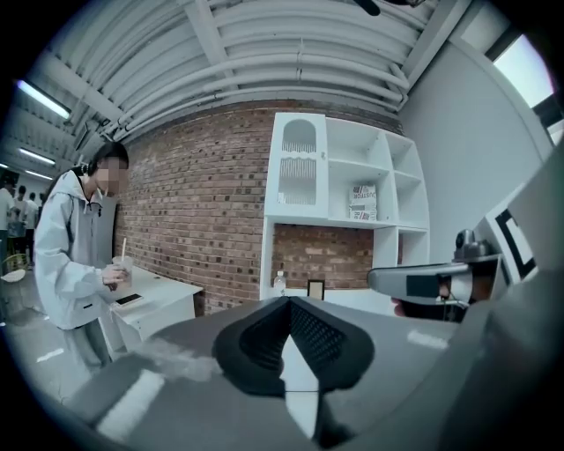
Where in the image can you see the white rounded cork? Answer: I can't spot any white rounded cork.
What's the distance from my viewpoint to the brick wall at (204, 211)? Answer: 36.8 in
